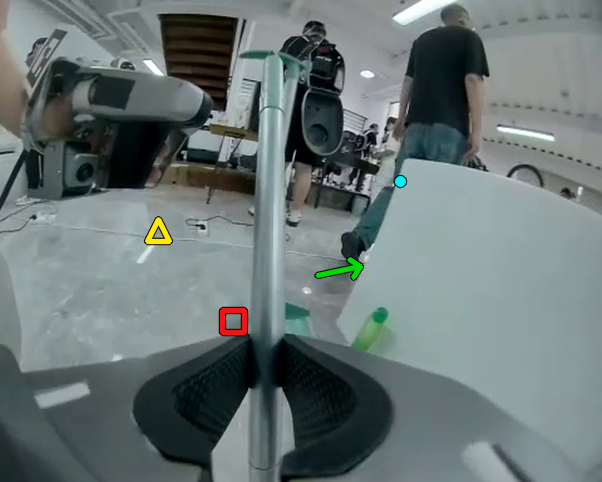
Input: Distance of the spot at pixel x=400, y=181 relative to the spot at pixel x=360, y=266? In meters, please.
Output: 0.823 m.
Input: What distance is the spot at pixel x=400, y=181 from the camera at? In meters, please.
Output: 0.493 m.
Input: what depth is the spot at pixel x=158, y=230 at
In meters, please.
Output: 0.950 m.
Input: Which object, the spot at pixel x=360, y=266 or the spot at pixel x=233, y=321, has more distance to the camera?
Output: The spot at pixel x=360, y=266.
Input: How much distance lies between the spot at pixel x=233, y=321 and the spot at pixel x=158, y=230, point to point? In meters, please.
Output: 0.825 m.
